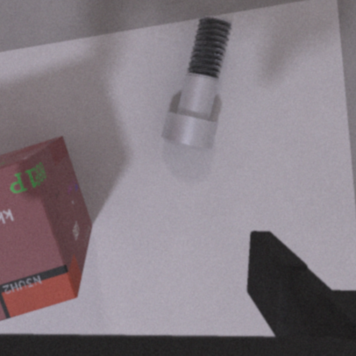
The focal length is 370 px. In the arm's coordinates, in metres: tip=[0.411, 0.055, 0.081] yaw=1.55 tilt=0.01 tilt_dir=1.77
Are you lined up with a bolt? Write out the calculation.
Bolt: pixel (199, 88)
Spot straight below the gripper: (119, 175)
Error right in the image: about 0.045 m
Error up in the image: about 0.057 m
Image right, in the arm's axes = (cos(yaw), sin(yaw)) = (cos(1.55), sin(1.55)) = (0.021, 1.000)
Image up, in the arm's axes = (-sin(yaw), cos(yaw)) = (-1.000, 0.021)
Move = error right * image right + error up * image up = 0.045 * (0.021, 1.000) + 0.057 * (-1.000, 0.021) = (-0.056, 0.046) m
Goal = tip + move = (0.411, 0.055) + (-0.056, 0.046) = (0.355, 0.101) m
Distance to move = sqrt((-0.056)^2 + 0.046^2) = 0.072 m
Lined up (within 0.02 m)? 0.072 >= 0.02, so no
